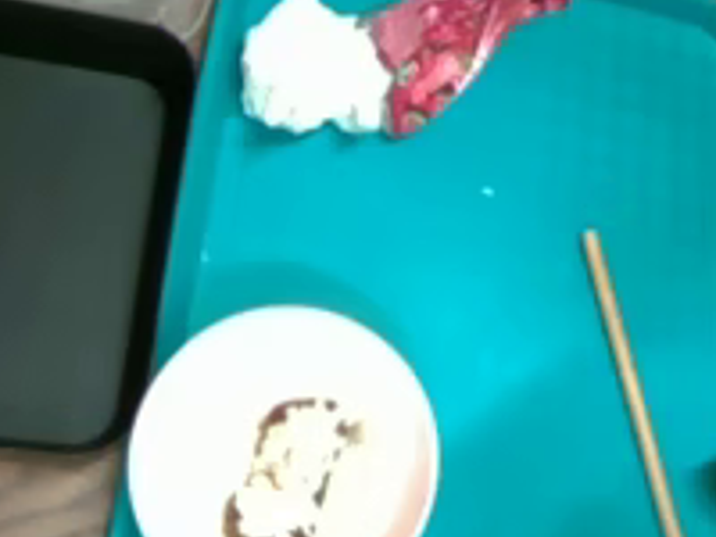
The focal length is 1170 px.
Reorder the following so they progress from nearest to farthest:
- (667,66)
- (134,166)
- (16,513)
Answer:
(16,513) → (134,166) → (667,66)

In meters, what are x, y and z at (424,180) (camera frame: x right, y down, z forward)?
(0.033, -0.043, 0.569)

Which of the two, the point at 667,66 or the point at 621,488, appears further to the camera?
the point at 667,66

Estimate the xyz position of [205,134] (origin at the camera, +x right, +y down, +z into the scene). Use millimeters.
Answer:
(-68, -62, 544)

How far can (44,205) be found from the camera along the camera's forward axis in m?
0.53

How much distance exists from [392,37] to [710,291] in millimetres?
210

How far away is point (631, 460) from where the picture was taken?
1.824ft

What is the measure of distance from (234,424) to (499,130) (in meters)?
0.20

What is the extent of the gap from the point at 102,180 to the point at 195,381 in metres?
0.11

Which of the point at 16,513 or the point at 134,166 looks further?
the point at 134,166

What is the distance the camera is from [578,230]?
58.0 cm

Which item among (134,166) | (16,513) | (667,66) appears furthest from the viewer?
(667,66)

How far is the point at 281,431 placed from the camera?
0.50 metres

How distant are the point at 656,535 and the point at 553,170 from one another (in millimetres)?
184

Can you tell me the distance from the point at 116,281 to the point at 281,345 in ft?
0.26

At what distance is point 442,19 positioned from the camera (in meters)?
0.55

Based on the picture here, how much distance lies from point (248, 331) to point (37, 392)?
89 millimetres

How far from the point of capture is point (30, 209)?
1.722ft

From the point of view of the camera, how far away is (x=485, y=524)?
1.750ft

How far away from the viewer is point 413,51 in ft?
1.79

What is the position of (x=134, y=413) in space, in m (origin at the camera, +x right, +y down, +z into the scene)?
(-0.088, 0.057, 0.500)

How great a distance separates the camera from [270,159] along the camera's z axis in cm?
55.5
